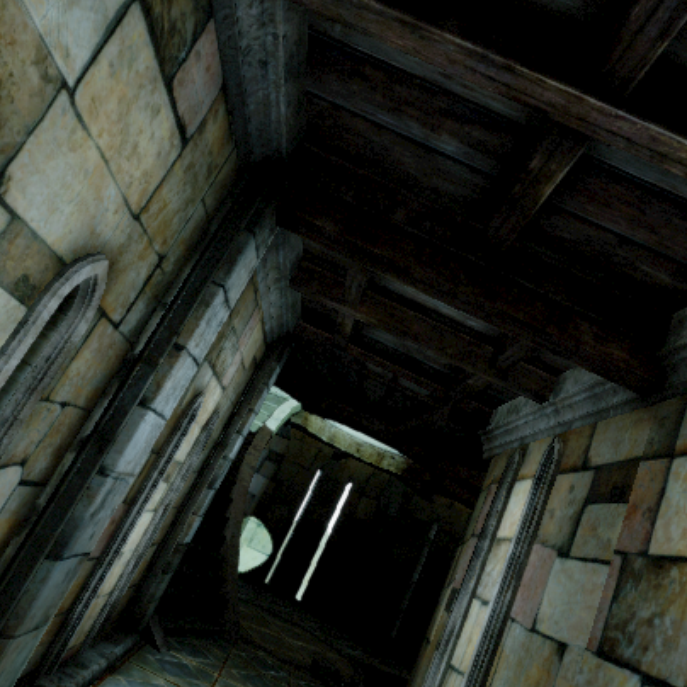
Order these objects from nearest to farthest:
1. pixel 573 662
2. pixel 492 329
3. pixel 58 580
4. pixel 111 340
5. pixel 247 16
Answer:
pixel 247 16 < pixel 111 340 < pixel 58 580 < pixel 573 662 < pixel 492 329

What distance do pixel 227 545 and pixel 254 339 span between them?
4746 mm

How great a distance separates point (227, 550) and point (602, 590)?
23.1 ft

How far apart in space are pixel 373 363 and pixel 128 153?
5273 millimetres

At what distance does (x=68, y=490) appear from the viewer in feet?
10.0

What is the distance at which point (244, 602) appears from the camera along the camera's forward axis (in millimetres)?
11430

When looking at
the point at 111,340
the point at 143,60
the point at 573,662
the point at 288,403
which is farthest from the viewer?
the point at 288,403

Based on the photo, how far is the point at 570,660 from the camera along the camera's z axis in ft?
11.1

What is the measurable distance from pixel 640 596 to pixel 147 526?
428cm

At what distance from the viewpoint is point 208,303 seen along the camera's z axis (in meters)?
3.51

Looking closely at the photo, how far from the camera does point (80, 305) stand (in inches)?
95.5

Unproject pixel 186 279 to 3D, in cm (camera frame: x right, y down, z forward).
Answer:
(-98, -39, 343)

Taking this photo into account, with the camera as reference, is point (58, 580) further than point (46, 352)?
Yes

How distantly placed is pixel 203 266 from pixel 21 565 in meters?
1.97

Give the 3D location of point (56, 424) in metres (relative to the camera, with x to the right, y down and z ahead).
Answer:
(-1.43, 0.41, 2.72)

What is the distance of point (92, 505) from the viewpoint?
310 cm

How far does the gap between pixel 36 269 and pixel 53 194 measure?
11.5 inches

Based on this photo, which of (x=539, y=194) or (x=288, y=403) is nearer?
(x=539, y=194)

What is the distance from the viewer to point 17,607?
289cm

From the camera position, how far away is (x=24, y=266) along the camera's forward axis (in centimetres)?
199

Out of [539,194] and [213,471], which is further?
[213,471]

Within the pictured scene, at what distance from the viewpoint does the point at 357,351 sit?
7326mm

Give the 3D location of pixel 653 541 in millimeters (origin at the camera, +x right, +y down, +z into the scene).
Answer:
(1823, 1168, 3136)
